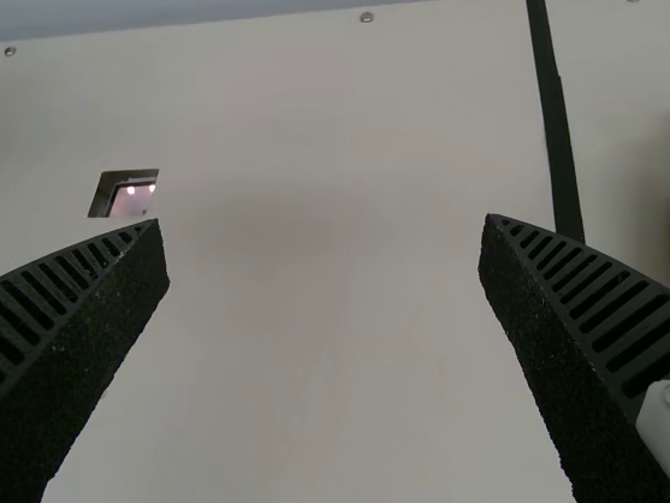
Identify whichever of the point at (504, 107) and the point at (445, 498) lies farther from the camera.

point at (504, 107)

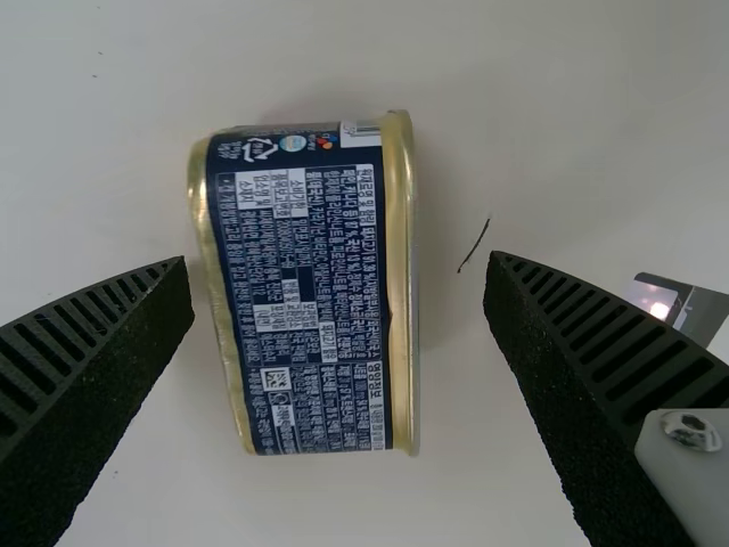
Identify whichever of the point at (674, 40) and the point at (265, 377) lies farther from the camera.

point at (674, 40)

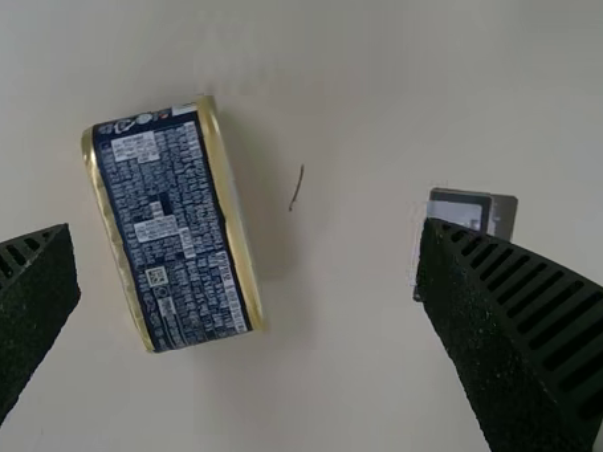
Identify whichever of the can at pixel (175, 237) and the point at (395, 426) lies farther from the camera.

point at (395, 426)

